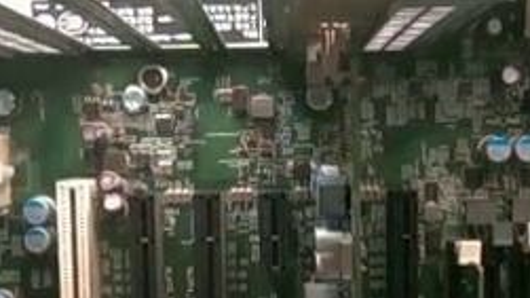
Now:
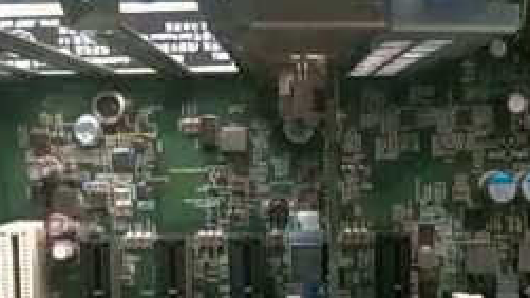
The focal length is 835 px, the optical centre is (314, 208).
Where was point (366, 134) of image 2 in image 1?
[378, 103]
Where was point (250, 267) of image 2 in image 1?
[276, 218]
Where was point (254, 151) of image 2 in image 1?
[280, 117]
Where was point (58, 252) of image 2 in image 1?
[108, 204]
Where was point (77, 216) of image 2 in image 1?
[124, 174]
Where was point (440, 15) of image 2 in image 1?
out of view
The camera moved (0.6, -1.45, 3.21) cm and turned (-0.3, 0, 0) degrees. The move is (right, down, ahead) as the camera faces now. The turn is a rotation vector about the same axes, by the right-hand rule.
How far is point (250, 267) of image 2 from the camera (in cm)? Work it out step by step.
In image 1: (276, 218)
Lens distortion: small
Without the rotation = (276, 218) rotated by (0.3, 0, 0) degrees = (276, 214)
Shift in y = 214 - 267 = -53 px
Pixels from centre = 214 - 208 = 6 px
Depth = (focal length · move down - pixels from centre · move ahead) / shift = (835 · (-1.45) - 6 · 3.21) / (-53) = (-1210.75 - 19.26) / (-53) = -1230.01 / (-53) = 23.2 cm
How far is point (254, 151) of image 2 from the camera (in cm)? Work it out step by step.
In image 1: (280, 117)
Lens distortion: small
Without the rotation = (280, 117) rotated by (0.3, 0, 0) degrees = (280, 113)
Shift in y = 113 - 151 = -38 px
Pixels from centre = 113 - 208 = -95 px
Depth = (focal length · move down - pixels from centre · move ahead) / shift = (835 · (-1.45) - (-95) · 3.21) / (-38) = (-1210.75 - (-304.95)) / (-38) = -905.8 / (-38) = 23.8 cm
